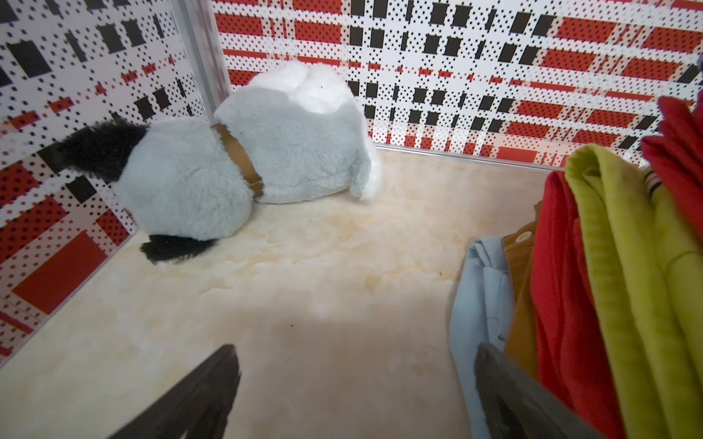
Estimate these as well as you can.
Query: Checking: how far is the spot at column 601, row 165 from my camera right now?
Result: approx. 17 centimeters
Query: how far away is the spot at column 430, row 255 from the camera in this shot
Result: approx. 26 centimeters
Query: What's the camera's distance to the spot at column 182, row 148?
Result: approx. 21 centimeters
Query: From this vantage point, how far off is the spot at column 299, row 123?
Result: approx. 23 centimeters
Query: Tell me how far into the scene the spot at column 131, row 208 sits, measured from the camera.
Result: approx. 21 centimeters
